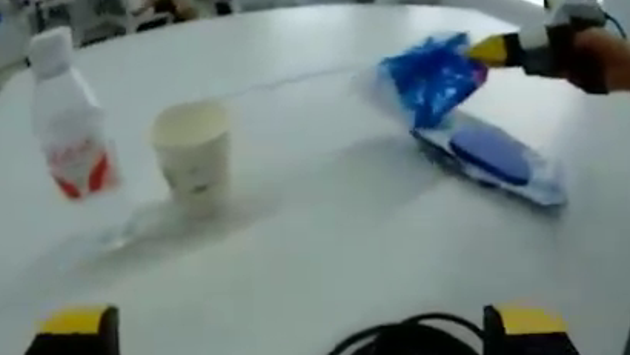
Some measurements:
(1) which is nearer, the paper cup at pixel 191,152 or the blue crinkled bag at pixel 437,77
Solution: The paper cup is closest.
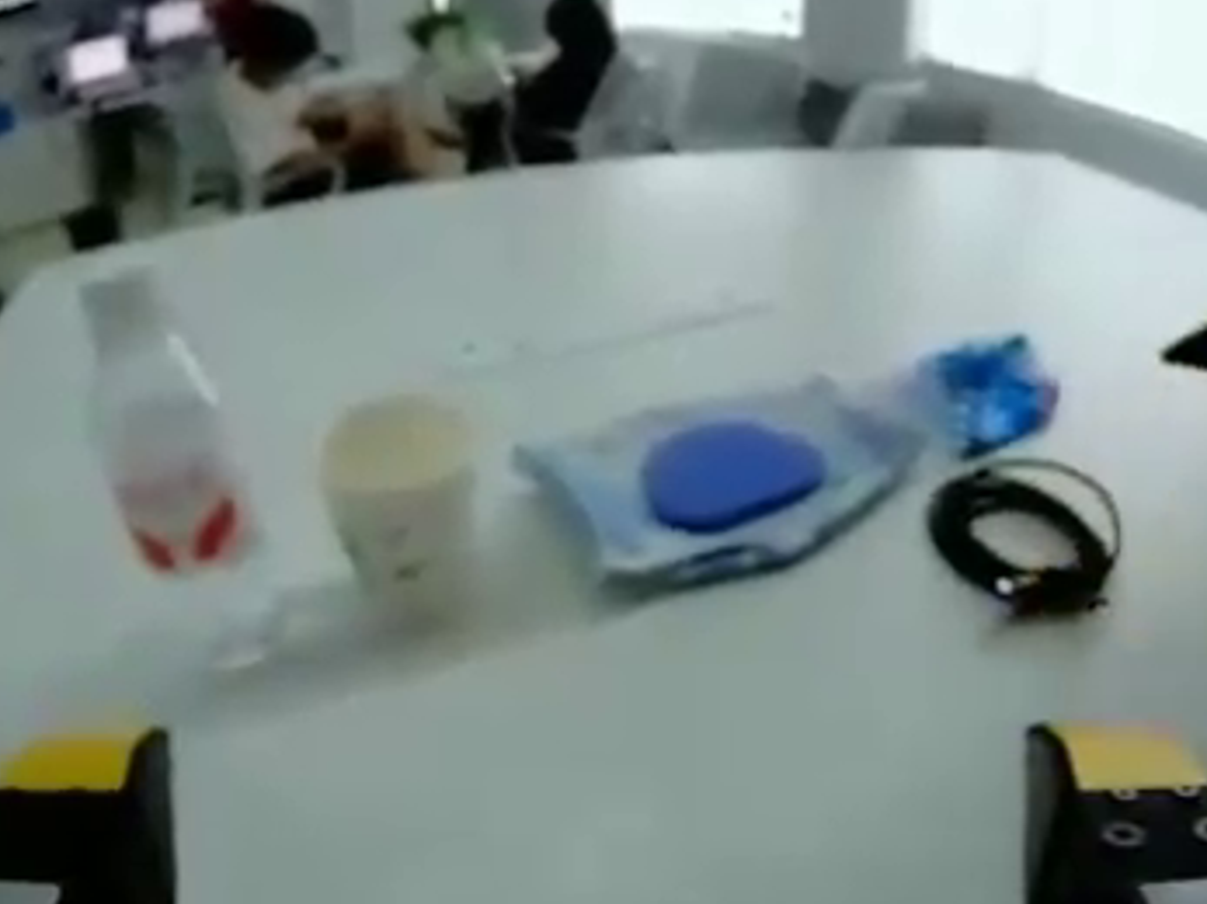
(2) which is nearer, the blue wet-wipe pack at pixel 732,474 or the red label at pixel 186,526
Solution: The red label is closest.
